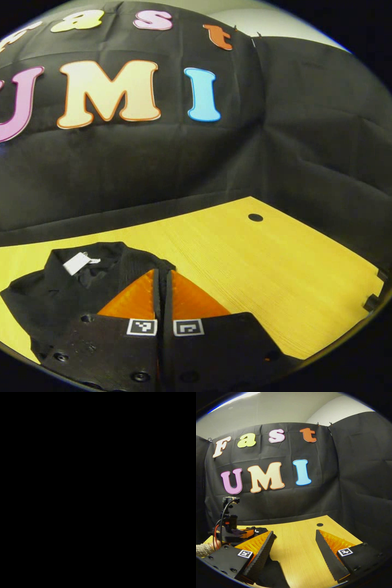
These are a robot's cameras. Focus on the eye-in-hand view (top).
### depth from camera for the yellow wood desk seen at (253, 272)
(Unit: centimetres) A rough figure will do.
~32 cm

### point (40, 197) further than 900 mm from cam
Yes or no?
No

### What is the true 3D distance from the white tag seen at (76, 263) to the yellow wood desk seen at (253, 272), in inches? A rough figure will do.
~15 in

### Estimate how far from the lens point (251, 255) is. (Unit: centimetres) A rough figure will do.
~38 cm

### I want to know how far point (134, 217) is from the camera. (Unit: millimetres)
~605 mm

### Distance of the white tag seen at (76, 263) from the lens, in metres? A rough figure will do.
~0.27 m

